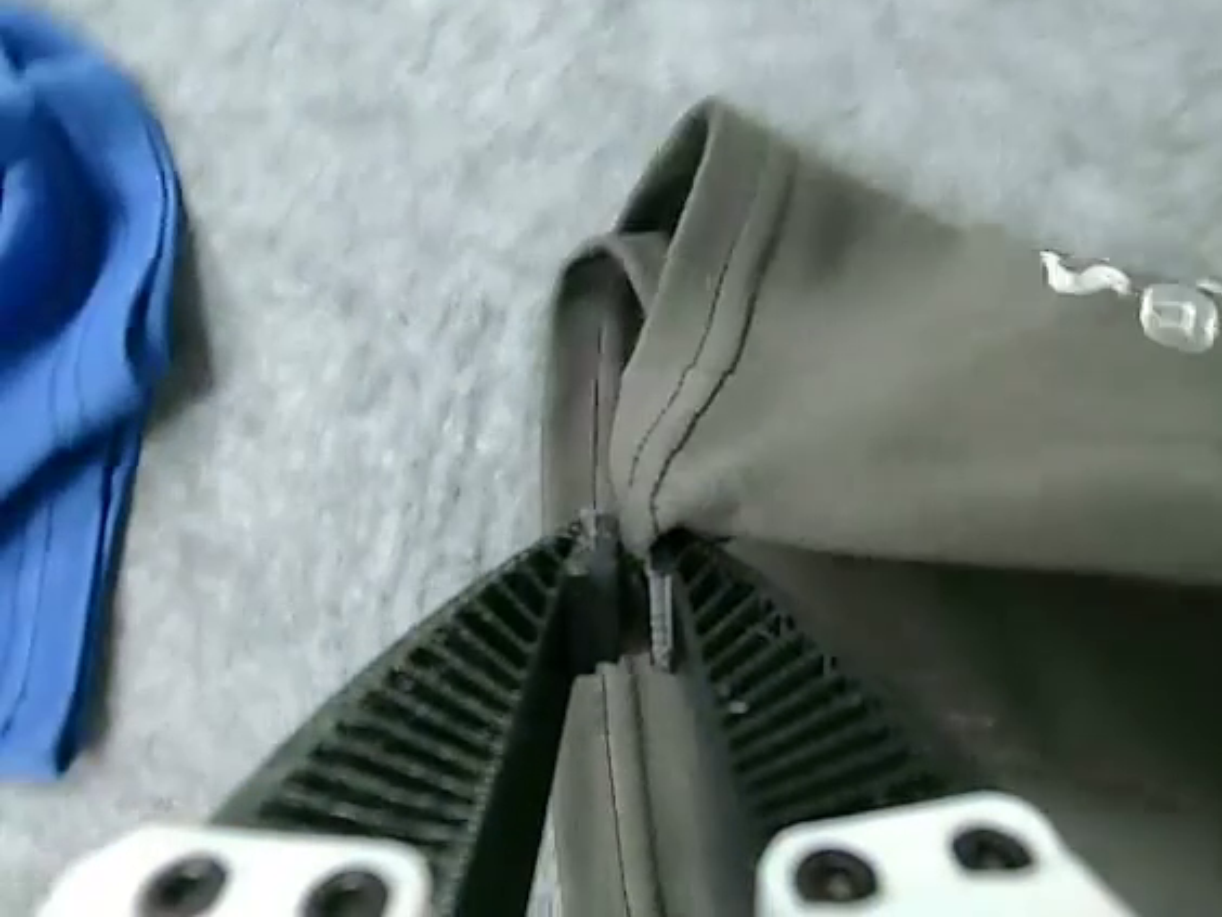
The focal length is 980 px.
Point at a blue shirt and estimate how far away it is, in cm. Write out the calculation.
Position in the image: (66, 373)
Edges: (93, 46), (93, 714)
Apparent size = 714 - 46 = 668 px
Physical size ≈ 14.3 cm
Depth = focal length * physical size / apparent size = 980 * 14.3 / 668 = 21.0 cm
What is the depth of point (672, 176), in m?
0.19
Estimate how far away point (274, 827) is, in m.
0.08
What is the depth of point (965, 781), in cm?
8.4
